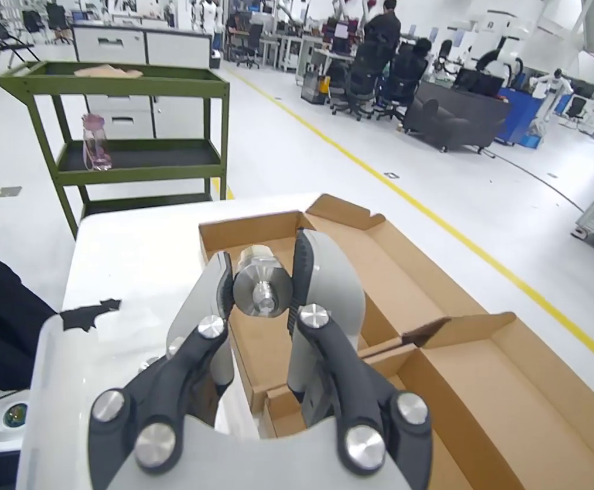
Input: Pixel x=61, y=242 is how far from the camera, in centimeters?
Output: approximately 126.7cm
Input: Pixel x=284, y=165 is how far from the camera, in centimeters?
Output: approximately 231.2cm
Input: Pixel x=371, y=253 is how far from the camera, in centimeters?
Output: approximately 57.7cm
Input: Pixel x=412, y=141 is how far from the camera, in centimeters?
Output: approximately 338.0cm
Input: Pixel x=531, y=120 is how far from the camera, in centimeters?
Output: approximately 359.6cm
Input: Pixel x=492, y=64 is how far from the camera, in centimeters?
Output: approximately 299.8cm
